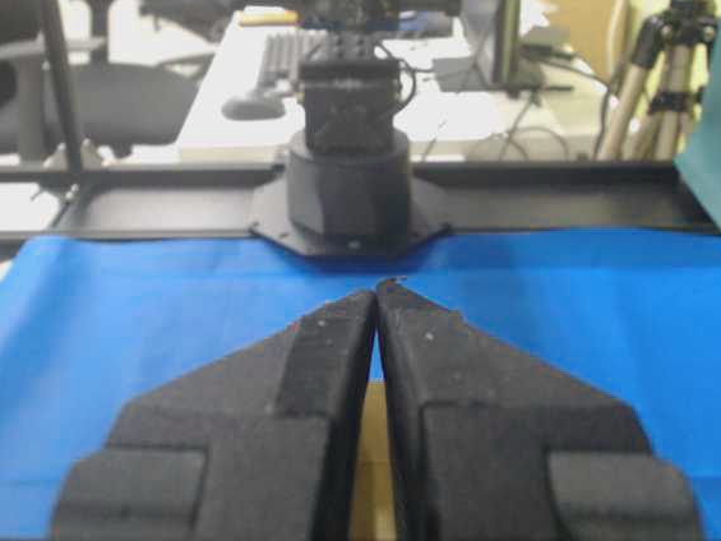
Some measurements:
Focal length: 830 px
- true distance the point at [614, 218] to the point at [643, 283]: 5.0 in
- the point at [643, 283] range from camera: 24.6 in
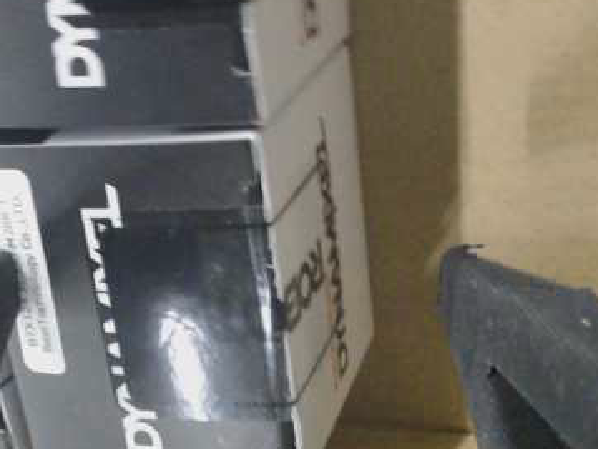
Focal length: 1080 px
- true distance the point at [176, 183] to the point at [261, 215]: 0.5 in
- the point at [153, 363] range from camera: 6.4 in
